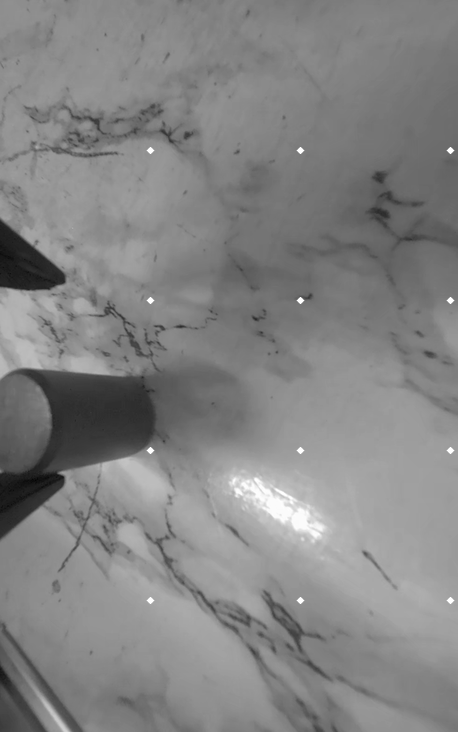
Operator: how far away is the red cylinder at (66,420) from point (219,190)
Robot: 85 millimetres
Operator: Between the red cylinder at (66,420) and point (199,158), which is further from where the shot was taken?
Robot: Point (199,158)
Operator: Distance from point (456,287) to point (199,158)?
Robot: 87 millimetres
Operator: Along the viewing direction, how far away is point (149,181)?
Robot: 119 millimetres
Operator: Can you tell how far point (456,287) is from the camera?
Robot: 77 millimetres
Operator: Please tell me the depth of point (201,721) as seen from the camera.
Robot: 91 millimetres
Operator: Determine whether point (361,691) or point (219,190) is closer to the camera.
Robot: Point (361,691)
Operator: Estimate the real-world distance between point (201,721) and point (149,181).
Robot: 182 millimetres
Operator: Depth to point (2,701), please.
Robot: 124 millimetres
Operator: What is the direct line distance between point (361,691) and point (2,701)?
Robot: 144 millimetres
